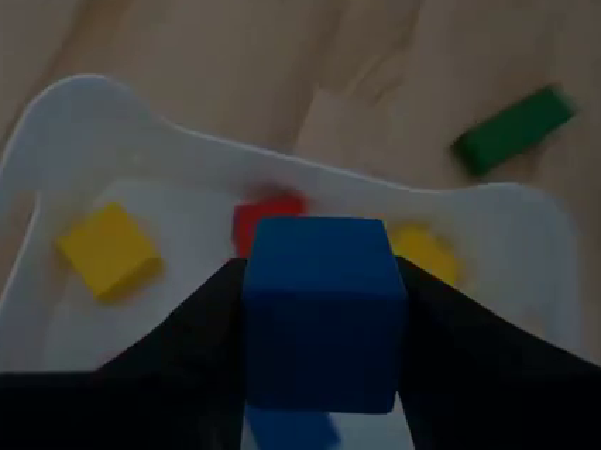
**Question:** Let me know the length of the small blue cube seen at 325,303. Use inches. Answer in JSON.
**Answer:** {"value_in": 1.6}

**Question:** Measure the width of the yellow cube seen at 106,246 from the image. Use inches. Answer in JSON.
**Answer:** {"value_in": 1.1}

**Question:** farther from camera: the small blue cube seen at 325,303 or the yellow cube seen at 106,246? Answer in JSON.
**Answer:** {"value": "yellow cube"}

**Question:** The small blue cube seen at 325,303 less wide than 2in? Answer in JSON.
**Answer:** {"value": true}

